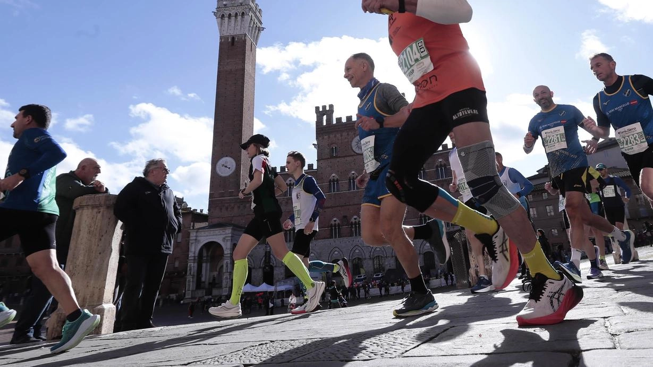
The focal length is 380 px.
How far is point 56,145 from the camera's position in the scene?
2.93 m

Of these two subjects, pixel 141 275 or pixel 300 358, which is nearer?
pixel 300 358

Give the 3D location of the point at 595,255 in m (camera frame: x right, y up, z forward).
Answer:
(3.08, -0.82, 4.38)

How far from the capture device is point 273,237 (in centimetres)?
455

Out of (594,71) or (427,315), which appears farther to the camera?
(594,71)

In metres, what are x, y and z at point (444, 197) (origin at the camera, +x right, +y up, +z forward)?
(0.71, -0.09, 2.29)

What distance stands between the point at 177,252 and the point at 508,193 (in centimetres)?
4572

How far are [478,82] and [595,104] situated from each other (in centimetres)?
343

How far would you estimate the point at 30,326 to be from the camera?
3.92 m

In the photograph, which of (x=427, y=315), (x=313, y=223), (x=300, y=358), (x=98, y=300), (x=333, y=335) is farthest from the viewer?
(x=313, y=223)

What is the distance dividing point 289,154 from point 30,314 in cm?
355

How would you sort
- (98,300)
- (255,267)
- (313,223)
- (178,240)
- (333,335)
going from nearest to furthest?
(333,335) < (98,300) < (313,223) < (255,267) < (178,240)

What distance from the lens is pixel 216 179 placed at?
39031mm

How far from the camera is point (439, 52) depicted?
2.18 m

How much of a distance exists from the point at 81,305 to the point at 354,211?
3246cm

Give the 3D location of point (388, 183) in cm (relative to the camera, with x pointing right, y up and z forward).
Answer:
(36, 0, 225)

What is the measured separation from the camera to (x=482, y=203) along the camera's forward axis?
1980 millimetres

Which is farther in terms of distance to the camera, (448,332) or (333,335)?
(333,335)

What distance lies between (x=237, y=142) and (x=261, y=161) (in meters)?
37.0

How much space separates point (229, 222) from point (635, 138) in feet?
118

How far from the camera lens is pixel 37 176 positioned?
2.91 m

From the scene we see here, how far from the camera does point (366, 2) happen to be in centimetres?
214

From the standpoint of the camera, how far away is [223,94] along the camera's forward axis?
4231cm
